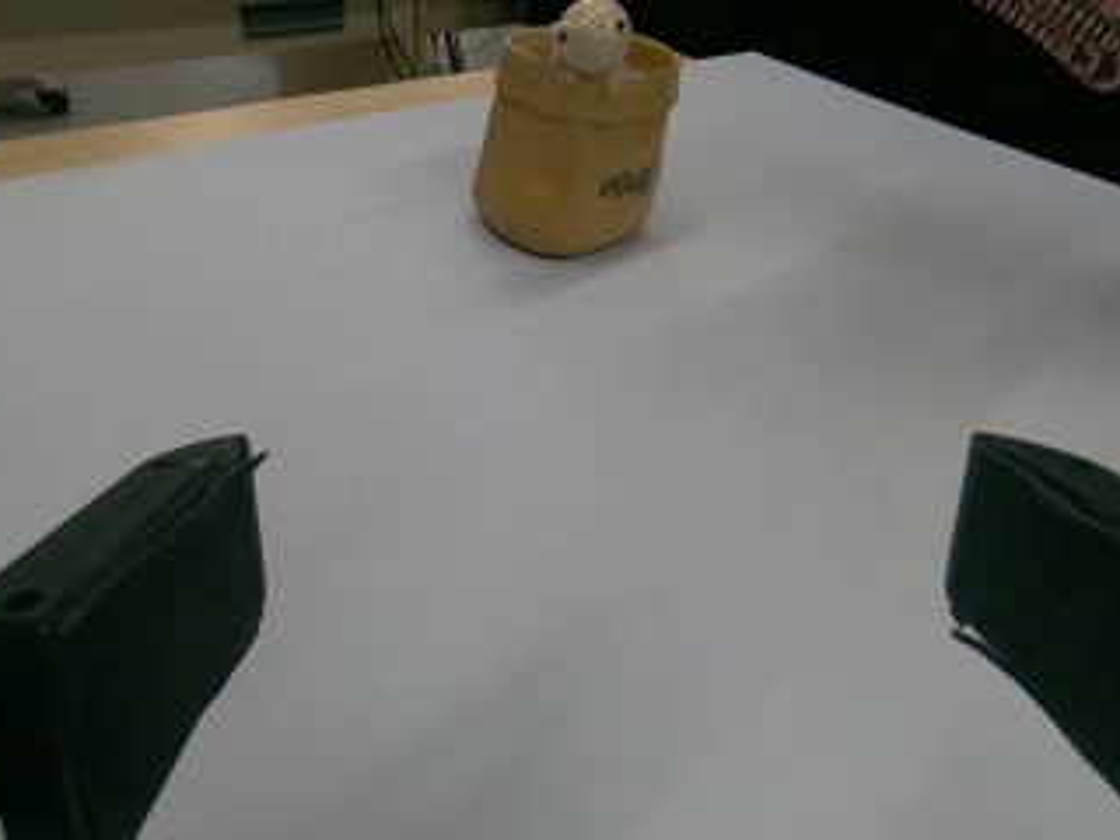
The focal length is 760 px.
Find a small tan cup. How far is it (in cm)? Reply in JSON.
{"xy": [579, 148], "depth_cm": 30.1}
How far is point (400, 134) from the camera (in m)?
0.423
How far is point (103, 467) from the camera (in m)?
0.213
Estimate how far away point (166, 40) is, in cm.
130.2
